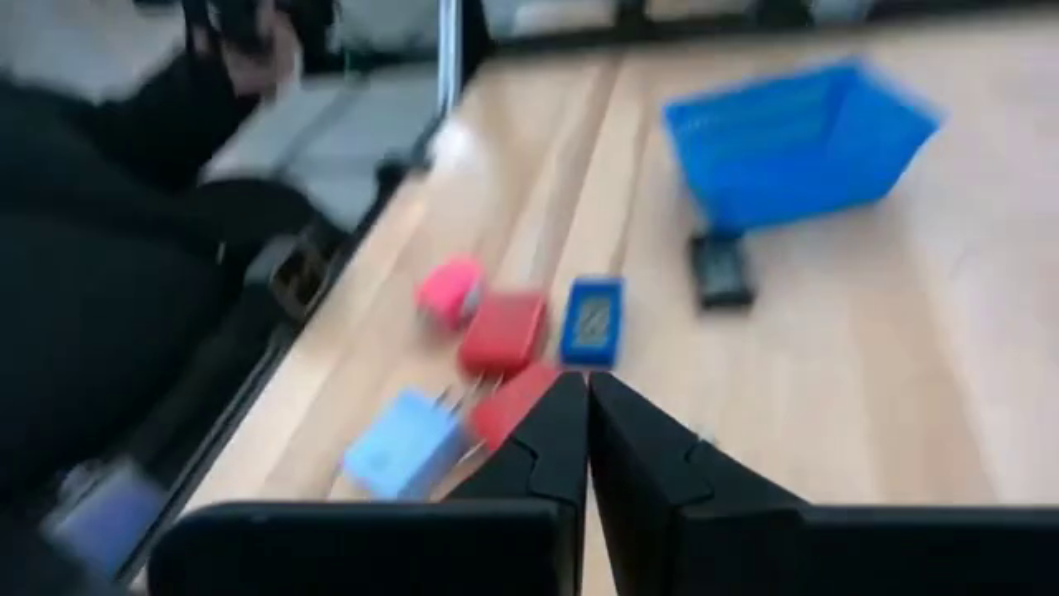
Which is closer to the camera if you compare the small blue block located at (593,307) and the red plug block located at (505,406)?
red plug block

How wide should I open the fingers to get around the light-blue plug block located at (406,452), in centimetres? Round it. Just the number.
6

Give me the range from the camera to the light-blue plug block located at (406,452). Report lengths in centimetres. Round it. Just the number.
28

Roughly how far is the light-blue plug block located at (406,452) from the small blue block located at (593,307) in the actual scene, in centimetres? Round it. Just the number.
15

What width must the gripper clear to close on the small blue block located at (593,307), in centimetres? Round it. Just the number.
3

